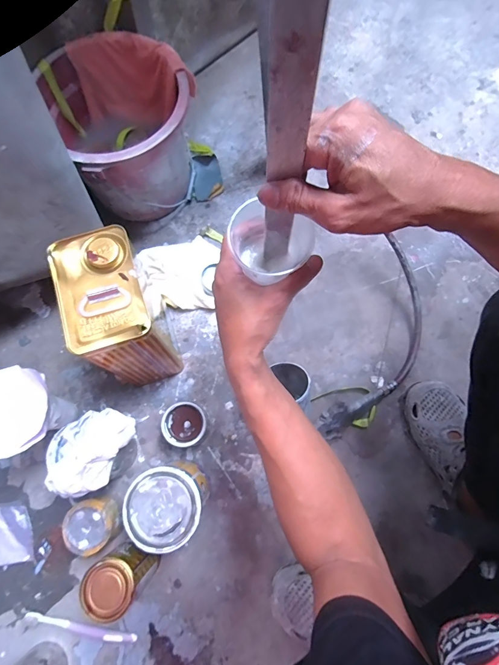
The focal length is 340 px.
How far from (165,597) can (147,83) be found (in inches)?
37.11

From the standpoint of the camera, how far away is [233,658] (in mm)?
538

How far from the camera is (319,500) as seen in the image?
0.317 m

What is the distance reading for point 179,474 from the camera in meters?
0.486

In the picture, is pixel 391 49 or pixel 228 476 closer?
pixel 228 476

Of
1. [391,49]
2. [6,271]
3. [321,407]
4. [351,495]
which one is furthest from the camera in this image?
[391,49]

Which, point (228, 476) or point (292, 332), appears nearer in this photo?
point (228, 476)

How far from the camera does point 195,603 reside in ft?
1.843

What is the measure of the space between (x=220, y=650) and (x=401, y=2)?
1.591 metres

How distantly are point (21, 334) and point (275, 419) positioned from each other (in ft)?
2.034

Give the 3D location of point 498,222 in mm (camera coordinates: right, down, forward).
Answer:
(158, -70, 216)

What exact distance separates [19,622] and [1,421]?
0.359 m

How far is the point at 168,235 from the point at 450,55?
904mm

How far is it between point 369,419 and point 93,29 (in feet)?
2.858

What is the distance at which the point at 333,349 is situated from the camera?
675 millimetres

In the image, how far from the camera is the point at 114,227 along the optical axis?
46.9 cm

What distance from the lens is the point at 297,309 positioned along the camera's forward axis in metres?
0.699

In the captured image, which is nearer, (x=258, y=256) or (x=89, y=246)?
(x=258, y=256)

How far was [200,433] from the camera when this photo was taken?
1.870 feet

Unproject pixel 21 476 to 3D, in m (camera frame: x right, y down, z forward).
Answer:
(-0.419, 0.266, 0.625)

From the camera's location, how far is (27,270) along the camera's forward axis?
0.572 metres

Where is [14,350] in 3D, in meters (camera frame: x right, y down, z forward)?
(-0.473, 0.037, 0.687)

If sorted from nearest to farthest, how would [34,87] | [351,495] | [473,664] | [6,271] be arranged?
[473,664], [351,495], [34,87], [6,271]
